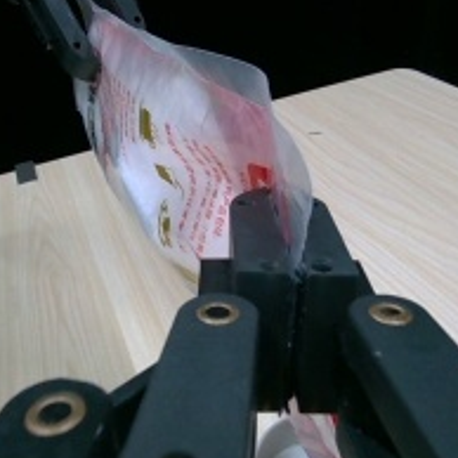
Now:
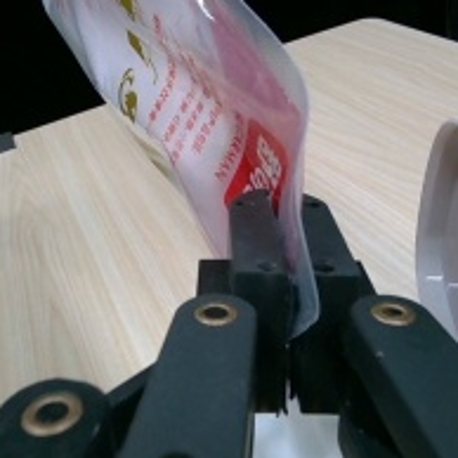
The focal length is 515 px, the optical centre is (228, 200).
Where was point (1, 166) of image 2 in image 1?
[21, 197]
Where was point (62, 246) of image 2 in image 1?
[81, 296]
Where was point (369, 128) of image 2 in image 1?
[405, 191]
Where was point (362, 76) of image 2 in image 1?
[396, 132]
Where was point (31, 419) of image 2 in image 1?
on the gripper
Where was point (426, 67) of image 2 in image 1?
out of view
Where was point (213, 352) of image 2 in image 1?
on the gripper
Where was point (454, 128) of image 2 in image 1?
out of view
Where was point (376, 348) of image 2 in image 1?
on the gripper
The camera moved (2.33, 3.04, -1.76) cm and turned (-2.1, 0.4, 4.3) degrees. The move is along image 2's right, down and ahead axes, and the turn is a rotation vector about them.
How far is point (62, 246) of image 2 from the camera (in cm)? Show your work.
In image 1: (81, 296)
Lens distortion: small
Without the rotation = (81, 296) rotated by (2.1, -0.4, -4.3) degrees = (85, 288)
Shift in y = 288 - 246 = 42 px
Pixels from centre = 288 - 200 = 88 px
Depth = (focal length * move down - pixels from centre * move ahead) / shift = (515 * 3.04 - 88 * (-1.76)) / 42 = (1565.6 - (-154.88)) / 42 = 1720.48 / 42 = 41.0 cm
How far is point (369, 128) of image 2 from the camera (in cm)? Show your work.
In image 1: (405, 191)
Lens distortion: small
Without the rotation = (405, 191) rotated by (2.1, -0.4, -4.3) degrees = (399, 159)
Shift in y = 159 - 128 = 31 px
Pixels from centre = 159 - 200 = -41 px
Depth = (focal length * move down - pixels from centre * move ahead) / shift = (515 * 3.04 - (-41) * (-1.76)) / 31 = (1565.6 - 72.16) / 31 = 1493.44 / 31 = 48.2 cm
